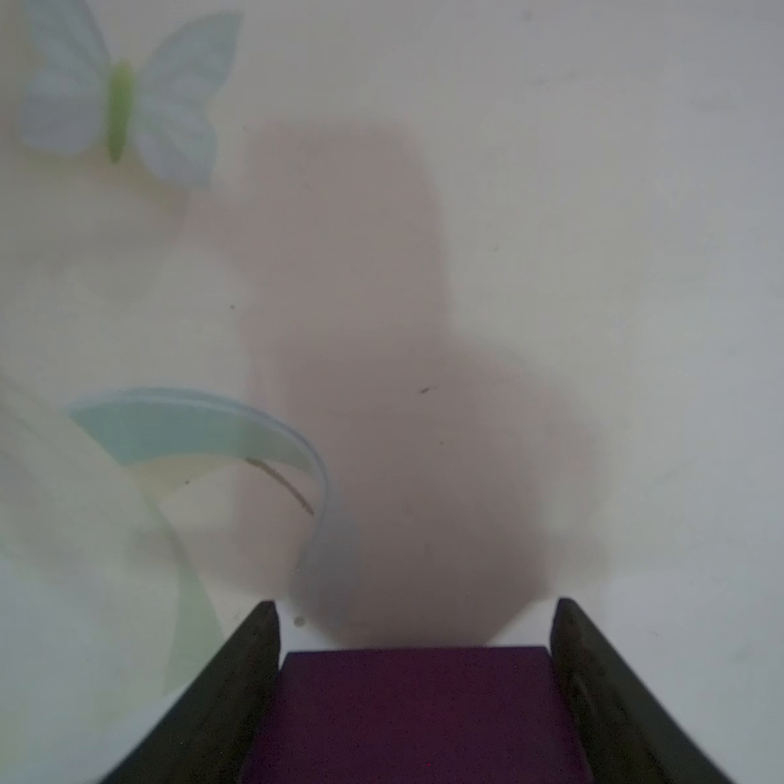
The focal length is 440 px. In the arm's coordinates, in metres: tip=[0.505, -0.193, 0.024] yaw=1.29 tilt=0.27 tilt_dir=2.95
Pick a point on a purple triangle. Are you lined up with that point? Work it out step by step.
Purple triangle: at (419, 712)
Spot straight below the gripper: (421, 592)
Offset right in the picture ≈ 0.000 m
Offset up in the picture ≈ -0.008 m
Picture right, in the arm's axes = (cos(yaw), sin(yaw)) = (cos(1.29), sin(1.29)) = (0.277, 0.961)
Picture up, in the arm's axes = (-sin(yaw), cos(yaw)) = (-0.961, 0.277)
Move = offset right · picture right + offset up · picture up = 0.000 · (0.277, 0.961) + (-0.008) · (-0.961, 0.277) = (0.008, -0.002) m
New position = tip + move = (0.505, -0.193) + (0.008, -0.002) = (0.513, -0.195) m
Distance to move = √(0.008² + (-0.002)²) = 0.008 m
Lined up (within 0.02 m)? 0.008 < 0.02, so yes
